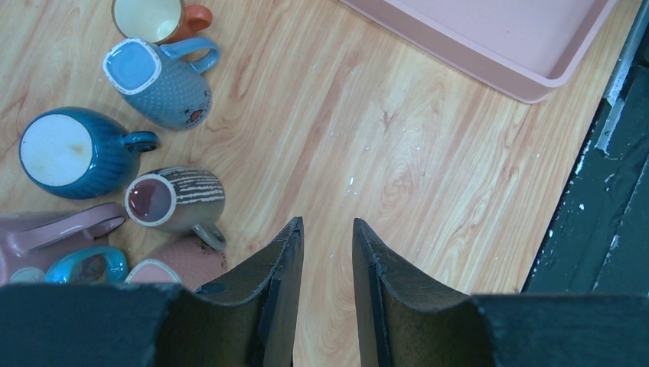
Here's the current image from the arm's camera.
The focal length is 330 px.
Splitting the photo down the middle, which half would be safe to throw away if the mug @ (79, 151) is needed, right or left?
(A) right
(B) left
(A)
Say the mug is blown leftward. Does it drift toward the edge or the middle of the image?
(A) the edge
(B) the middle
(A)
